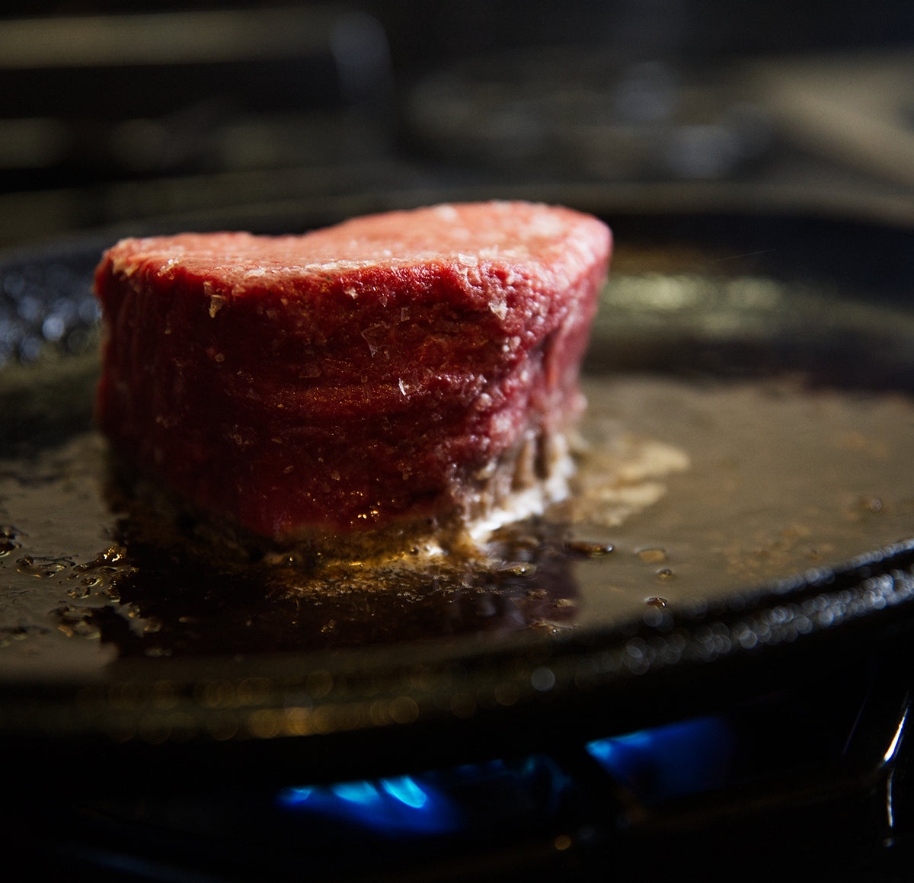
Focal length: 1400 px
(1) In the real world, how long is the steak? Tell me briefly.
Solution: Around 8.5 centimeters long.
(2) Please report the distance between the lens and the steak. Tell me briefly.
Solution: I'd estimate 23.6 centimeters.
